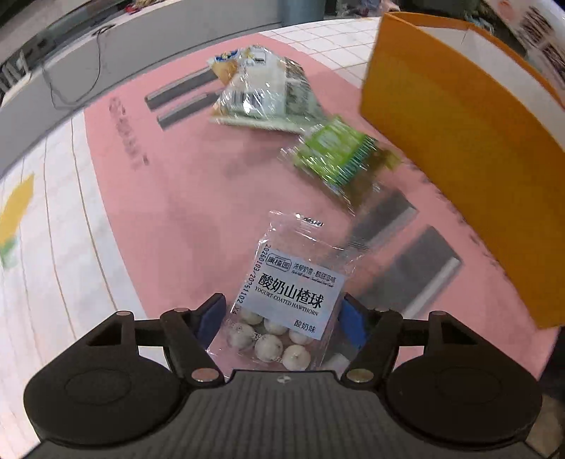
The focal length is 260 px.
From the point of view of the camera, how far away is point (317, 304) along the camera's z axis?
0.418 feet

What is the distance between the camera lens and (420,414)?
4.3 centimetres

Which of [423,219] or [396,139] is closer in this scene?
[423,219]

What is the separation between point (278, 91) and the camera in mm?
177

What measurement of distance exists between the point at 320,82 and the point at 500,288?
0.259 m

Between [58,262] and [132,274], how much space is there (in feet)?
0.272

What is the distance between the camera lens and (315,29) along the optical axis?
1.037 ft

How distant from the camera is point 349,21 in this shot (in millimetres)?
347

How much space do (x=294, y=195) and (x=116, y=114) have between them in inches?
8.76

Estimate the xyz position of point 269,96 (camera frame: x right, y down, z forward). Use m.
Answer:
(-0.012, -0.104, 0.177)

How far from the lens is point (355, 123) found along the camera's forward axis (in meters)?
0.217

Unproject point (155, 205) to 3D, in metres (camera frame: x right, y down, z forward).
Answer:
(-0.094, -0.022, 0.175)

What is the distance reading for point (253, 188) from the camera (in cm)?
18.2

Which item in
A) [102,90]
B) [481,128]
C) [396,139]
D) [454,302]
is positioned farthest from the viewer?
[102,90]

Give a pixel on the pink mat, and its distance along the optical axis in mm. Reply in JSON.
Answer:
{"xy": [184, 198], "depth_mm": 178}

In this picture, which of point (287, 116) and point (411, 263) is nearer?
point (411, 263)

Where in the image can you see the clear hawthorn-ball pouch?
(288, 300)

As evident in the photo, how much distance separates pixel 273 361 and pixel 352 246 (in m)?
0.086

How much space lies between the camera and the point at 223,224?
17.0 cm
